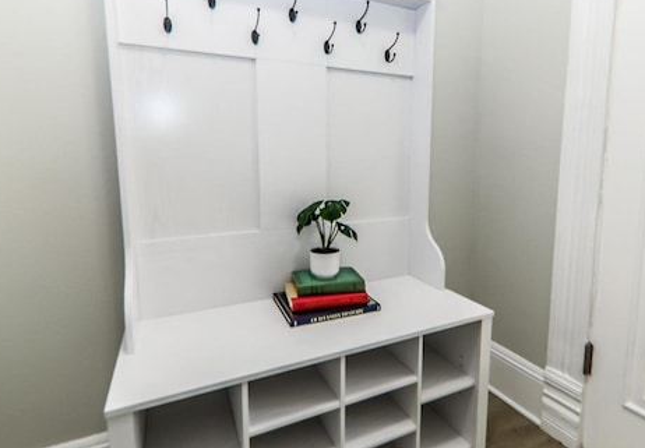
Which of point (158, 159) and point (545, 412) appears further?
point (545, 412)

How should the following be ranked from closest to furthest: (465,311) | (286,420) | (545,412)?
1. (286,420)
2. (465,311)
3. (545,412)

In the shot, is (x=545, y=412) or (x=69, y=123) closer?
(x=69, y=123)

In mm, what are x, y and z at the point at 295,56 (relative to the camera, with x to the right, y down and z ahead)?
(-84, -555, 1275)

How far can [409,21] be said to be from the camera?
1.41 meters

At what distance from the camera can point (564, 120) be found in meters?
1.32

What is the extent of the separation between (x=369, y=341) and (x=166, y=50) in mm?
1001

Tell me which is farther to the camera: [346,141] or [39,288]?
[346,141]

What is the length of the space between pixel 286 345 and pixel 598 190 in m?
1.13

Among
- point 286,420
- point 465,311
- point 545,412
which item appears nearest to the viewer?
point 286,420

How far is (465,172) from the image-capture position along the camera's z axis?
1.72 meters

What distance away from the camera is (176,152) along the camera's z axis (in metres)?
1.21

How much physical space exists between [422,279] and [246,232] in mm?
692

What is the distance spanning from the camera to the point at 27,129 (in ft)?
3.63

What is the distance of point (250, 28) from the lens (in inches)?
47.6

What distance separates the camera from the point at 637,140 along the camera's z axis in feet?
3.67

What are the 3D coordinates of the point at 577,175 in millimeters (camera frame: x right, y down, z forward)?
(903, -173, 1294)

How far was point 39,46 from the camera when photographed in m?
1.08

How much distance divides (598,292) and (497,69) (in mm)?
961

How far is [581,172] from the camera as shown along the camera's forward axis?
4.20ft

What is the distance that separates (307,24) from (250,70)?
0.82 ft

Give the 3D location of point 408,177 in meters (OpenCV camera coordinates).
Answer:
(0.35, -0.19, 1.53)

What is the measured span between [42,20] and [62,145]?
0.33 m
